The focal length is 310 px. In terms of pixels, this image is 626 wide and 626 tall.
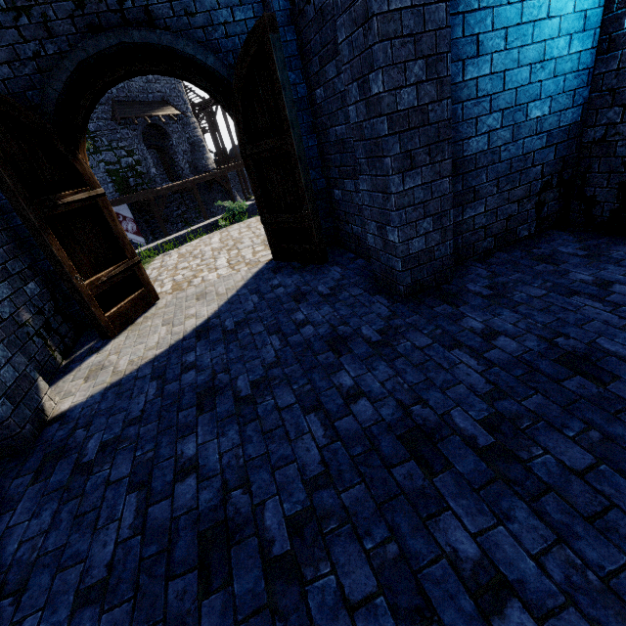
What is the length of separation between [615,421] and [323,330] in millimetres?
2629

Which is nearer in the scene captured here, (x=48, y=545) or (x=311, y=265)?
(x=48, y=545)

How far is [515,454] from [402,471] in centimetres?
73

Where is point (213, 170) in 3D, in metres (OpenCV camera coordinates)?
(-8.85, -12.69, 27.91)

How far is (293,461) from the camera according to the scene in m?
2.36

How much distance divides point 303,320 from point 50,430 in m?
3.04

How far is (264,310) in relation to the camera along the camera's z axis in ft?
15.4

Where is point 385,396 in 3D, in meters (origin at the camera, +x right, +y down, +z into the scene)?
(0.63, 0.72, 2.70)

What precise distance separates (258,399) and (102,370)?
263 cm

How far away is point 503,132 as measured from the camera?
3889 millimetres

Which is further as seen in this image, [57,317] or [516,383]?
[57,317]

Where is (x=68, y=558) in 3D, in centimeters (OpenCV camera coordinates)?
(-164, 165, 211)

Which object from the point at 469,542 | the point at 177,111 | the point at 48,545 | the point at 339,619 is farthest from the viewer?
the point at 177,111

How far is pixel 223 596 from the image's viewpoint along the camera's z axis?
173 cm

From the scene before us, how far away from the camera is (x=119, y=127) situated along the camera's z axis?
21422 millimetres

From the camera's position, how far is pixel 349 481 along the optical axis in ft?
6.96

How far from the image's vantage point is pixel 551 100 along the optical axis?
393cm

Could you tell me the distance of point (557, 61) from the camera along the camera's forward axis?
374cm

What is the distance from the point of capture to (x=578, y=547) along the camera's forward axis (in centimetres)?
156

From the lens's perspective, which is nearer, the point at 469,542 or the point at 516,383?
the point at 469,542

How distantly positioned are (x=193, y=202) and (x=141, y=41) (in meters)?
23.8

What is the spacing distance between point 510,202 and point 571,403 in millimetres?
3166

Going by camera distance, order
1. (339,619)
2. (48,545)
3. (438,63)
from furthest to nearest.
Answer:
1. (438,63)
2. (48,545)
3. (339,619)
